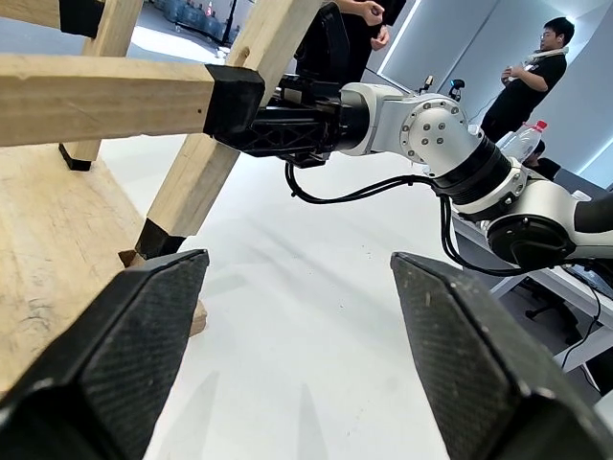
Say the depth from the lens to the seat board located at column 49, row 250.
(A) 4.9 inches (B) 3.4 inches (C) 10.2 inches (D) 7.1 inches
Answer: D
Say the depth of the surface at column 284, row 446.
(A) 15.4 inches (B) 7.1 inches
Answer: B
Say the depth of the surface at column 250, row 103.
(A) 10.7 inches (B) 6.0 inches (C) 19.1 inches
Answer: B
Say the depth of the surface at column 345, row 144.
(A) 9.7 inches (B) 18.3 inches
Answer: A
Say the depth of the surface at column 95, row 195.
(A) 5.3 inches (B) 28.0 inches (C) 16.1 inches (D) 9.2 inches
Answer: D
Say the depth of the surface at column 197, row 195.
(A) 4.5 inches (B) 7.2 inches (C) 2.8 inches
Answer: B
